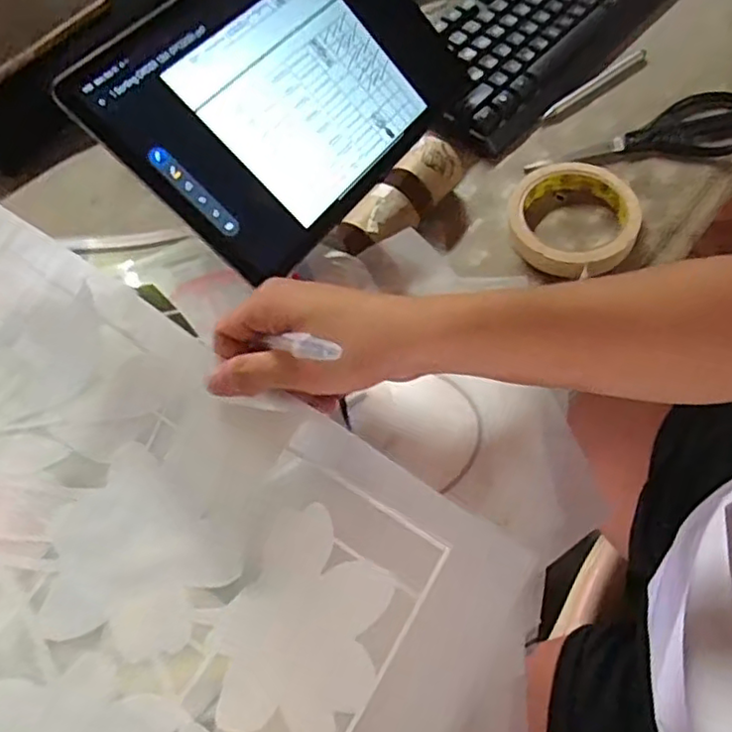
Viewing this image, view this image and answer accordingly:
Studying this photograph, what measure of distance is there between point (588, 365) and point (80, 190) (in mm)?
435

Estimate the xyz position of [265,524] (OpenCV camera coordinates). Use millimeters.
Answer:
(-52, 86, 364)

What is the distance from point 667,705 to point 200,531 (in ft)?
1.165

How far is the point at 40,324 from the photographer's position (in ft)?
1.485

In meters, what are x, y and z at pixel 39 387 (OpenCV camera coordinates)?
(-0.200, 0.012, 0.437)

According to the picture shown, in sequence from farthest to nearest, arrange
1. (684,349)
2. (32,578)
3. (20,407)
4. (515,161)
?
(515,161), (20,407), (32,578), (684,349)

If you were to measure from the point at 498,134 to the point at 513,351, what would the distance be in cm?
24.7

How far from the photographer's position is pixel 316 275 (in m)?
0.457

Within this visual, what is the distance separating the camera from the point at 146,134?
0.398 meters

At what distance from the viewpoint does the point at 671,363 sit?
335 mm

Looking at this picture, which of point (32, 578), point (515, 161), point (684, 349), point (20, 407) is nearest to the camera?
point (684, 349)

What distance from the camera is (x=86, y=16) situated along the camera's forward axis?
1.793 ft

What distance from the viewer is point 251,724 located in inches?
13.53

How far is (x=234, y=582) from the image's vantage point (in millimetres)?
368

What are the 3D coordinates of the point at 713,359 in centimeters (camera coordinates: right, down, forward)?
(19.4, -0.3, 32.7)

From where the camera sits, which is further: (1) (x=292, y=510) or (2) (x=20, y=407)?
(2) (x=20, y=407)

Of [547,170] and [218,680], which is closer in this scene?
[218,680]

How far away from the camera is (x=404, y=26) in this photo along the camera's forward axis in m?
0.491

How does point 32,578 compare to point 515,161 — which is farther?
point 515,161

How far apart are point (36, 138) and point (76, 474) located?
0.977 ft

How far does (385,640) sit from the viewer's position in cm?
32.8

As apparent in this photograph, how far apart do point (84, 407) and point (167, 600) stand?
0.131m

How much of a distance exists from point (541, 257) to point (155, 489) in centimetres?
28.9
